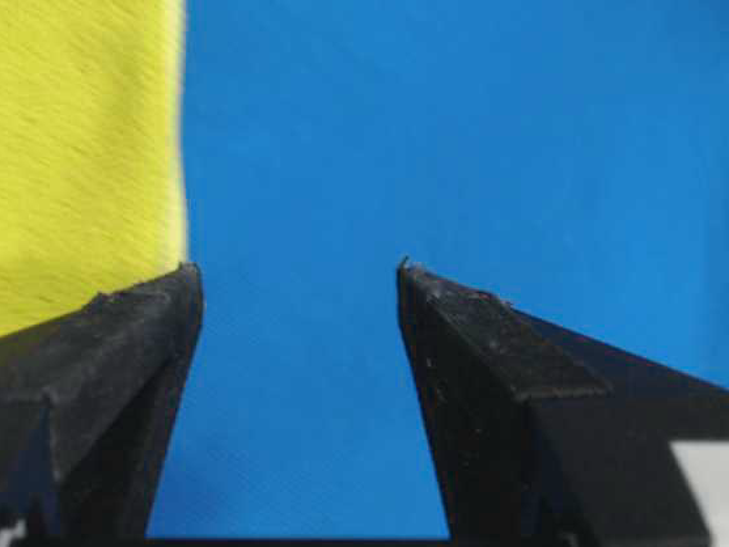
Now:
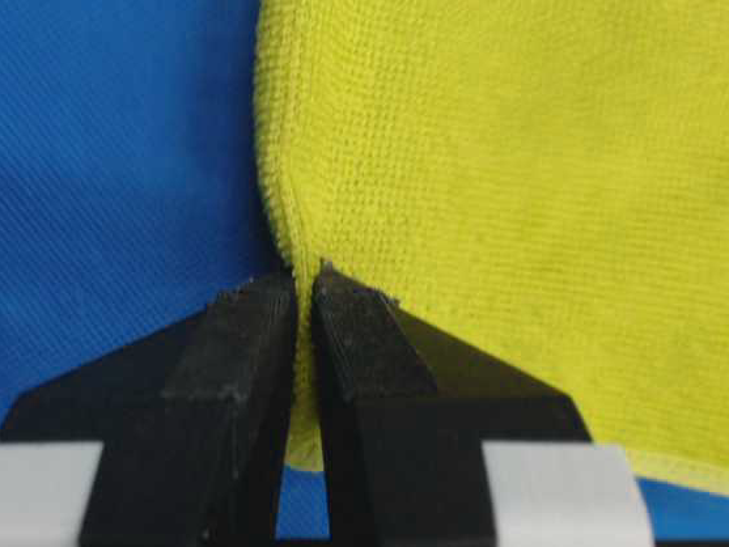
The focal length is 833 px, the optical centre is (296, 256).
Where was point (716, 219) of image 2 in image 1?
[34, 132]
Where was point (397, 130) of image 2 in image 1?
out of view
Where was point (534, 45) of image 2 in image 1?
out of view
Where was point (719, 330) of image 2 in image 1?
[57, 224]
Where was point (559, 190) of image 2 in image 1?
out of view
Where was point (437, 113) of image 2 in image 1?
out of view
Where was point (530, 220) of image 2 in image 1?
out of view
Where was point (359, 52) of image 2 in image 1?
out of view
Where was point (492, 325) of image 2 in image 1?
out of view
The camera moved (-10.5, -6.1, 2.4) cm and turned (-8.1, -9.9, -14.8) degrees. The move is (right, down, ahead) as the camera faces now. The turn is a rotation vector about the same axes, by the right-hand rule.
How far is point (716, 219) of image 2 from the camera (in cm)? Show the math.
Same point in image 1: (34, 132)
Lens distortion: small
With the camera's turn undone = (34, 132) rotated by (8.1, 9.9, 14.8) degrees = (233, -30)
Disparity in x = 233 - 716 = -483 px
Pixels from centre = 233 - 296 = -63 px
Depth = (focal length * move right - pixels from centre * move ahead) / disparity = (833 * (-10.5) - (-63) * 2.4) / (-483) = (-8746.5 - (-151.2)) / (-483) = -8595.3 / (-483) = 17.8 cm
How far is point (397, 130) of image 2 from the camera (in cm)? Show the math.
Same point in image 1: out of view, so can't triangulate
Estimated depth ≈ 18.1 cm
